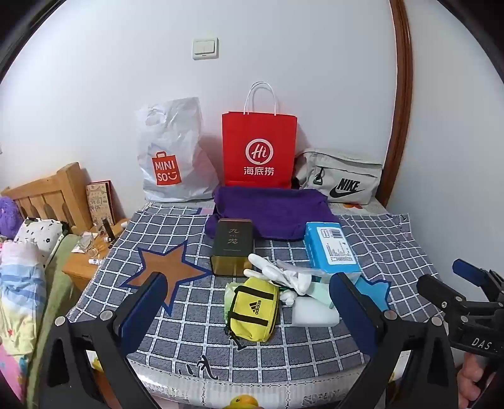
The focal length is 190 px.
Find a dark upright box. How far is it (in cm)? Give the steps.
Pixel: (231, 249)
Endpoints: (212, 246), (253, 249)
Size in pixels = √((253 − 212)² + (249 − 246)²) = 41 px
Actual size ≈ 7.8 cm
Distance = focal length × actual size ÷ size in pixels = 190 × 7.8 ÷ 41 = 36.1 cm
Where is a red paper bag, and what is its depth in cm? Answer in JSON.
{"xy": [260, 151], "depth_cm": 57.3}
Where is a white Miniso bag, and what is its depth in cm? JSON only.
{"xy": [172, 157], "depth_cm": 48.7}
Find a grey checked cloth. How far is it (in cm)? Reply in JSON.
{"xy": [394, 252], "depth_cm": 42.5}
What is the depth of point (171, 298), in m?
0.32
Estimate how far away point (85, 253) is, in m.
0.58
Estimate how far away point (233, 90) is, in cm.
55.9
